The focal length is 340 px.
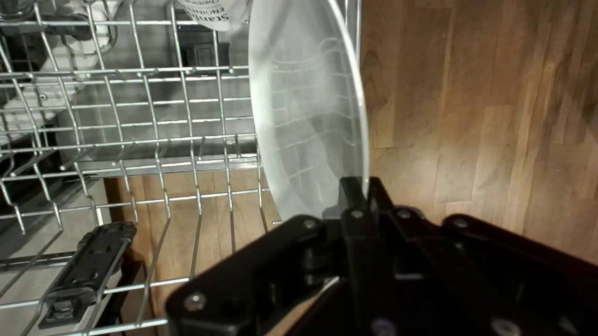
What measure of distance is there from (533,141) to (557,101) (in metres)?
0.153

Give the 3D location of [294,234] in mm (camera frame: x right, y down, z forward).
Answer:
(-2, 22, 113)

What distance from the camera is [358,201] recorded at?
5.55 inches

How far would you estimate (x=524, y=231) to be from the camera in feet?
4.359

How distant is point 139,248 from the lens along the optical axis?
107.4cm

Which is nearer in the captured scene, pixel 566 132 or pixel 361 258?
pixel 361 258

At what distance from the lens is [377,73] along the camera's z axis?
1.043 m

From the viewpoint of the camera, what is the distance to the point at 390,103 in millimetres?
1078

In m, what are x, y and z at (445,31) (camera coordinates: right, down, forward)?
(0.438, -0.416, 1.040)

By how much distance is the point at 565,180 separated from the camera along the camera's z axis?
1290mm

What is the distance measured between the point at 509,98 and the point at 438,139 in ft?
0.896

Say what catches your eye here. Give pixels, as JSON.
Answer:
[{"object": "plate", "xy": [304, 107]}]

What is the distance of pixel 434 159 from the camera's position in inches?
45.86

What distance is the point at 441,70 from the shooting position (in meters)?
1.073

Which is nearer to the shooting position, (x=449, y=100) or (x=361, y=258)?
(x=361, y=258)

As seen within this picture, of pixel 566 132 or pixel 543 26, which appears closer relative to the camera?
pixel 543 26

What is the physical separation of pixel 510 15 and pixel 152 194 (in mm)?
1237
